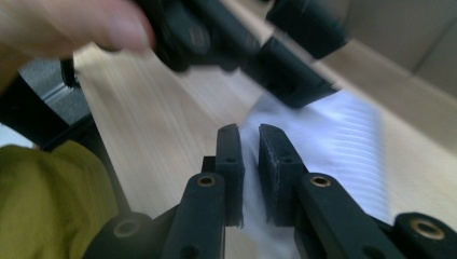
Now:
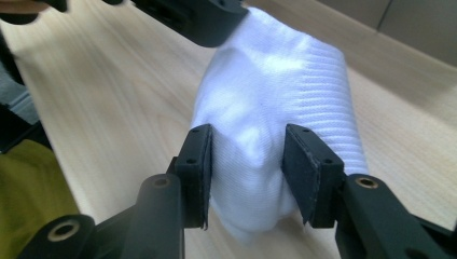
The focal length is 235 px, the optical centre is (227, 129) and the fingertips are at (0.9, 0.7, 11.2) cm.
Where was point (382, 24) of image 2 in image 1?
[420, 68]
